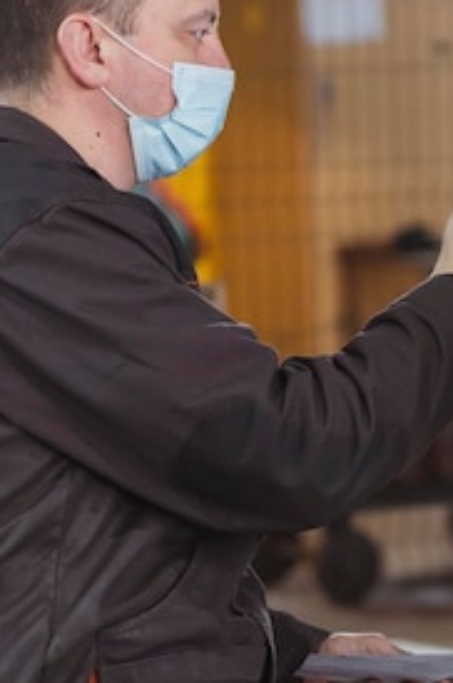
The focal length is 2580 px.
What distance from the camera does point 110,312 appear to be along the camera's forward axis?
2246 millimetres

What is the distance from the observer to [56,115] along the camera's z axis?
2.44 metres

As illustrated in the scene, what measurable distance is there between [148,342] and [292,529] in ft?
0.74

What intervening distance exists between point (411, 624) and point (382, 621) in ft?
0.34

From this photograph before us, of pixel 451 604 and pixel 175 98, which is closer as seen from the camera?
pixel 175 98

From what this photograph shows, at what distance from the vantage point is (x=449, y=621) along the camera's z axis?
23.4 ft

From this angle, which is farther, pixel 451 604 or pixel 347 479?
pixel 451 604

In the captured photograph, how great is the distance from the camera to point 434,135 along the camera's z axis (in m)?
7.96

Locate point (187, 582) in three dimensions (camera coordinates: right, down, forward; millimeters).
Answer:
(-34, 215, 2323)

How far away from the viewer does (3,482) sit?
2280mm

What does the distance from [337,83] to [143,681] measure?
566 cm

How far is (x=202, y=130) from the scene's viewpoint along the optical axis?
2.46 m

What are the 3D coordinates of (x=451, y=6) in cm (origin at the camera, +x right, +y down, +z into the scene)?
(69, -103, 791)

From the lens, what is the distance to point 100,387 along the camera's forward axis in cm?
223

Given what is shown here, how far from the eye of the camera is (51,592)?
2267mm

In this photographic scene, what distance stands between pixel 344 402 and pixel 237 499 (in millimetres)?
128

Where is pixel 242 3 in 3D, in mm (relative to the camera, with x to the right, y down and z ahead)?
(49, -1026, 7846)

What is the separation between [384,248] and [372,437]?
5.68m

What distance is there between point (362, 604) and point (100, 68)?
17.0 feet

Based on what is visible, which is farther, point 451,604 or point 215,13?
point 451,604

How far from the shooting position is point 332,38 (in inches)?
307
